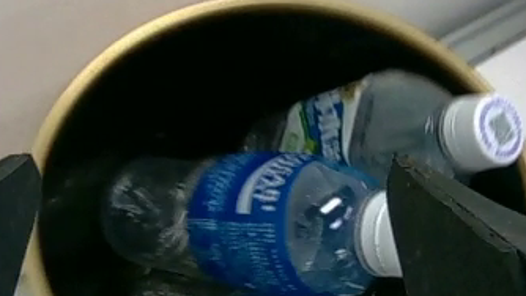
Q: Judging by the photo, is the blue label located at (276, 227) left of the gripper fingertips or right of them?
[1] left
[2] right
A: [2] right
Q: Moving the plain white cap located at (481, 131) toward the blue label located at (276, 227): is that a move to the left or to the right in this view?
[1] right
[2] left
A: [2] left
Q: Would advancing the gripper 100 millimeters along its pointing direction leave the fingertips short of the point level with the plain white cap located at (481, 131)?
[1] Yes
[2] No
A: [2] No
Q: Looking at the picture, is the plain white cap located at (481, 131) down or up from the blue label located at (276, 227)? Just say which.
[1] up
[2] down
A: [1] up
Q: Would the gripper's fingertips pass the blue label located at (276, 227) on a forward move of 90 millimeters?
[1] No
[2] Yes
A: [2] Yes
